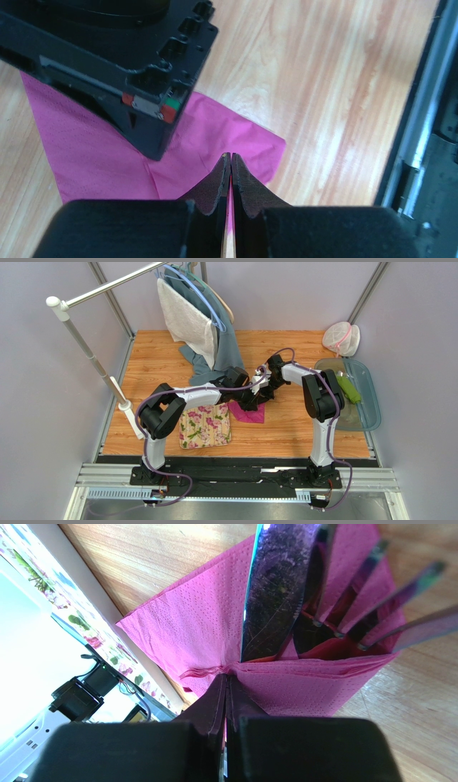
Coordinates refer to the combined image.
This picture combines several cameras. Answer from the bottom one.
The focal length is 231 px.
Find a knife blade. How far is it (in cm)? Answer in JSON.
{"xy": [274, 589], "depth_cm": 7.5}
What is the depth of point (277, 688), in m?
0.107
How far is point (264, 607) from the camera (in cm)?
8.2
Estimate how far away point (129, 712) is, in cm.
109.0
